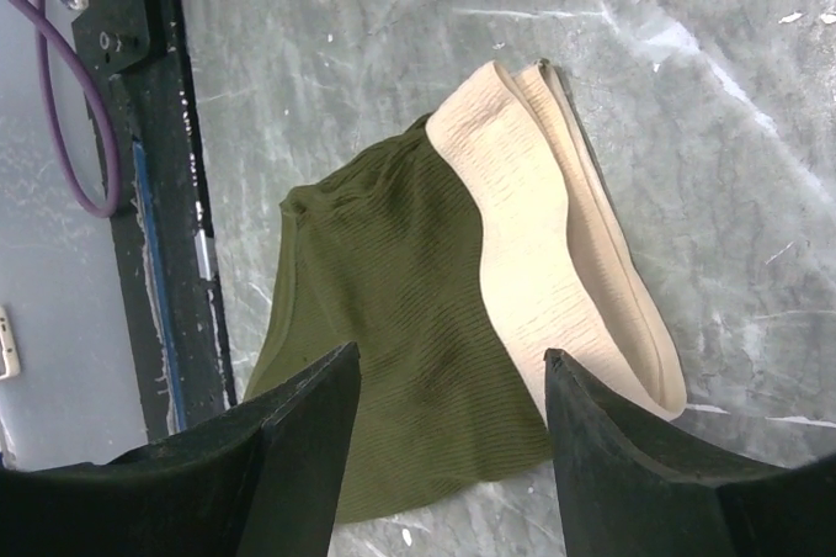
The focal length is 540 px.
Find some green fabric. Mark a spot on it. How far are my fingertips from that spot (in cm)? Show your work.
Where the fingertips would meet: pixel (448, 360), depth: about 14.9 cm
Green fabric: pixel (377, 286), depth: about 22.9 cm
Ahead = object depth - fingertip depth = 22.9 - 14.9 = 8.0 cm
Right of the fingertips: about -3.3 cm
Down from the fingertips: about -2.2 cm
Total distance = sqrt(ahead^2 + right^2 + down^2) = sqrt(8.0^2 + (-3.3)^2 + (-2.2)^2) = 8.9 cm
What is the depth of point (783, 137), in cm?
14.5
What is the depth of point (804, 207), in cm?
14.4
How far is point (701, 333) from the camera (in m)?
0.165
